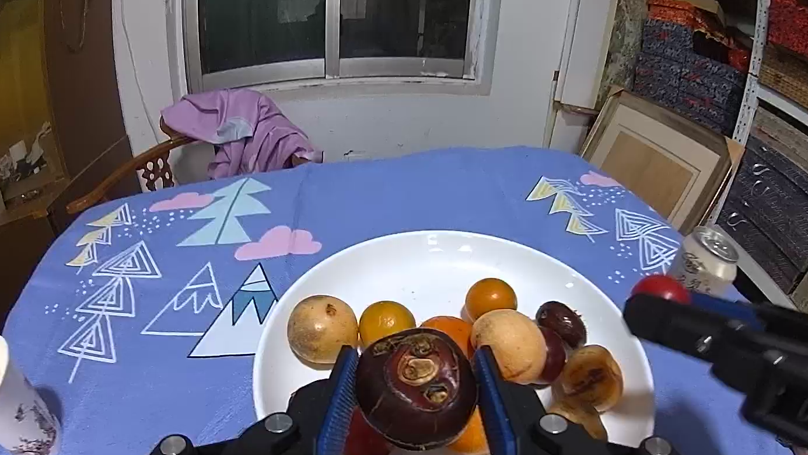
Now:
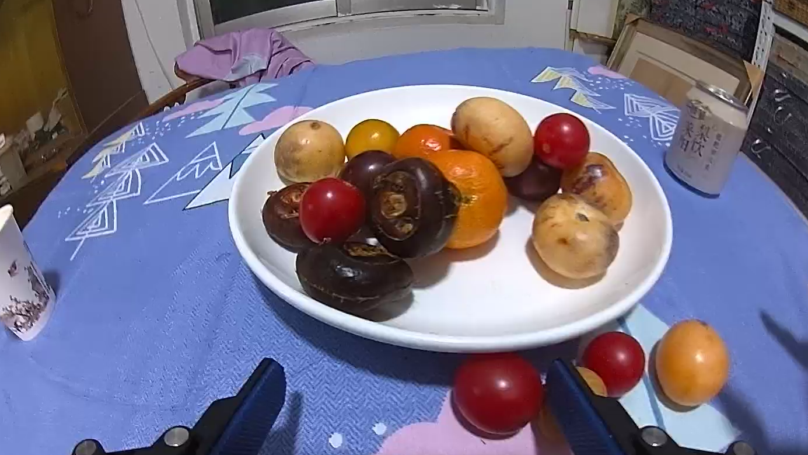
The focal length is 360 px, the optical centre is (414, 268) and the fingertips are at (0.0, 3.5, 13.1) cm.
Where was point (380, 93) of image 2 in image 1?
[386, 244]
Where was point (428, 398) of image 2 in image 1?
out of view
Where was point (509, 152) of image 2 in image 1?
[526, 375]
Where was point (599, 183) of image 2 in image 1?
[598, 386]
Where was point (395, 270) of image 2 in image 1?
out of view
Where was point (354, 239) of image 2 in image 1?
out of view
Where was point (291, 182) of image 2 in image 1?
[308, 363]
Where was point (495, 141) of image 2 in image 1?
[514, 369]
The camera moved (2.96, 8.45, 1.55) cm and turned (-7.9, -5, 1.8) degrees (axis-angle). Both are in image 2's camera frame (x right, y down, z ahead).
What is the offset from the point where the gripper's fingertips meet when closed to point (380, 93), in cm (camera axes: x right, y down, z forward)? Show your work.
In image 1: (386, 244)
Lens distortion: too large to triangulate
Depth by eye ≈ 27.5 cm
Right of the camera ≈ -2.9 cm
Down from the camera ≈ -14.6 cm
From the fingertips = (right, down, depth) - fingertips = (-2.9, -14.6, 27.5) - (0.0, 3.5, 13.1) = (-2.9, -18.1, 14.4) cm
Would closing now pinch that exact spot? no
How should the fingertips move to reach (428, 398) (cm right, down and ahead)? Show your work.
In image 1: out of view, so can't triangulate
Depth by eye ≈ 13.6 cm
Right of the camera ≈ 0.5 cm
Down from the camera ≈ 5.2 cm
From the fingertips = (right, down, depth) - fingertips = (0.5, 5.2, 13.6) - (0.0, 3.5, 13.1) = (0.5, 1.7, 0.5) cm
Would closing now pinch that exact spot? maybe
